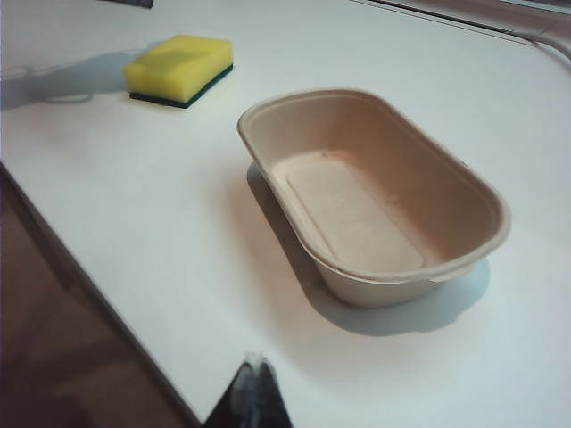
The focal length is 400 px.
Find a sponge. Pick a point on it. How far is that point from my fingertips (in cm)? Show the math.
Where the fingertips would meet: pixel (252, 370), depth: about 9.6 cm
Sponge: pixel (171, 75), depth: about 38.4 cm
Ahead = object depth - fingertip depth = 38.4 - 9.6 = 28.8 cm
Right of the fingertips: about -10.3 cm
Down from the fingertips: about -16.7 cm
Distance = sqrt(ahead^2 + right^2 + down^2) = sqrt(28.8^2 + (-10.3)^2 + (-16.7)^2) = 34.8 cm
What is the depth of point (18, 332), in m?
0.219
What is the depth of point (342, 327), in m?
0.214
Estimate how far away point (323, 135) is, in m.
0.323
